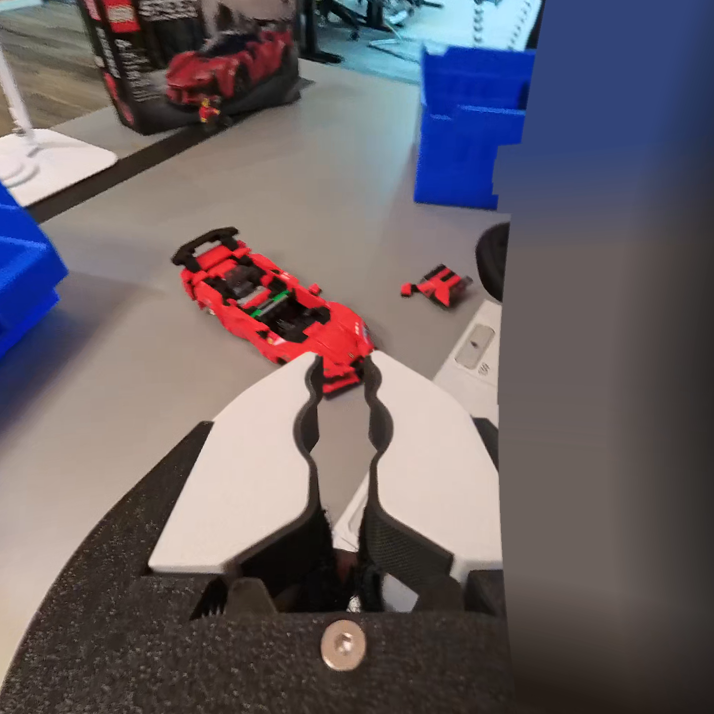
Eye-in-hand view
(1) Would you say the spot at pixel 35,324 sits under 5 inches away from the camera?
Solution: no
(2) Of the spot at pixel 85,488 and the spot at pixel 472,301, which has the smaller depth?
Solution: the spot at pixel 85,488
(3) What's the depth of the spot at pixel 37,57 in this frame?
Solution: 108.0 inches
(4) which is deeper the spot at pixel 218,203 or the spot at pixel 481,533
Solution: the spot at pixel 218,203
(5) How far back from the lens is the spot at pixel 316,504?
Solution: 2.8 inches
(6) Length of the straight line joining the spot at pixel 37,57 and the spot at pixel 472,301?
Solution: 154.6 inches
